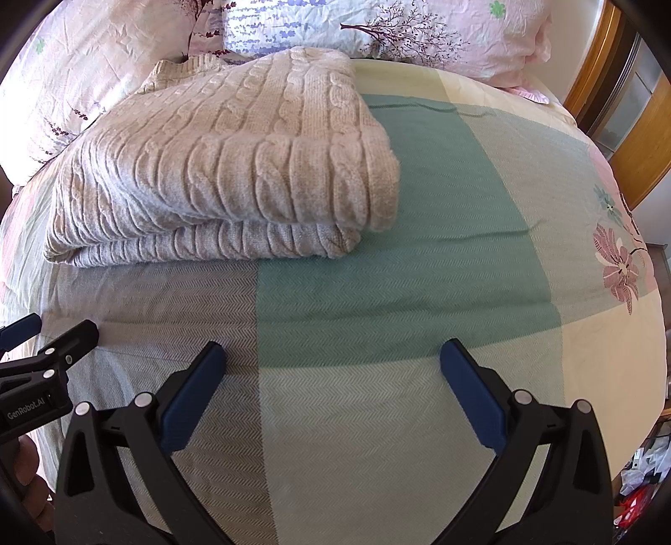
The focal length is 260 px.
Need depth of the teal panel seen at <419, 251> from the camera. Round it.
I'd estimate 0.13 m.
Compared with the spot at <182, 410>, is the spot at <133, 244> farther from the camera?
Yes.
If I'm looking through this camera, how far away is the spot at <203, 309>? Round it.
The camera is 0.11 m from the spot at <203, 309>.
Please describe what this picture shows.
The picture shows the black and blue jaws of a gripper in front of a bed with a colour-blocked cover, on which a folded beige cable-patterned textile lies near the pillows.
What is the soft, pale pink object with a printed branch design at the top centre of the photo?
It is a pillow.
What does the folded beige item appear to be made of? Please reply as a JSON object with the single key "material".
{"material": "knitted yarn"}
Judging from the image, how far is the spot at <147, 293> from the teal panel seen at <419, 251>? Round it.
Somewhere around 0.15 m.
